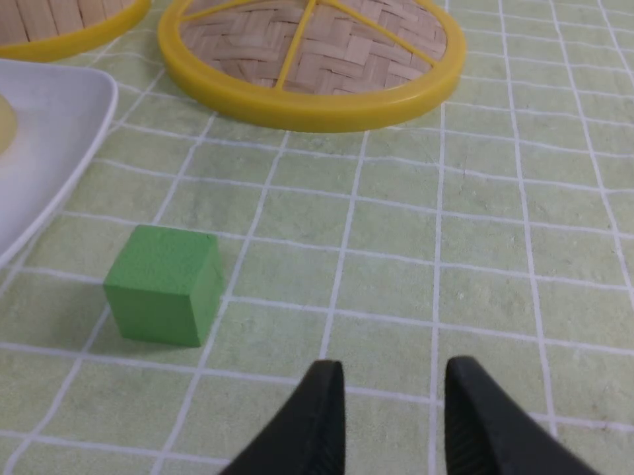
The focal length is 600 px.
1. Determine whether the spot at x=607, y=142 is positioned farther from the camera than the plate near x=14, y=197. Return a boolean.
True
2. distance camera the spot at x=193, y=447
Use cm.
About 22.3 cm.
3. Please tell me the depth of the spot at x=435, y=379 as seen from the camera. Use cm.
About 24.6 cm.
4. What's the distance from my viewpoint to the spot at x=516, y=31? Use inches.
About 19.5 in.
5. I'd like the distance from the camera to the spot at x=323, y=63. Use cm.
About 39.1 cm.
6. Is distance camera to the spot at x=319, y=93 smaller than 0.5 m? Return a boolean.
True
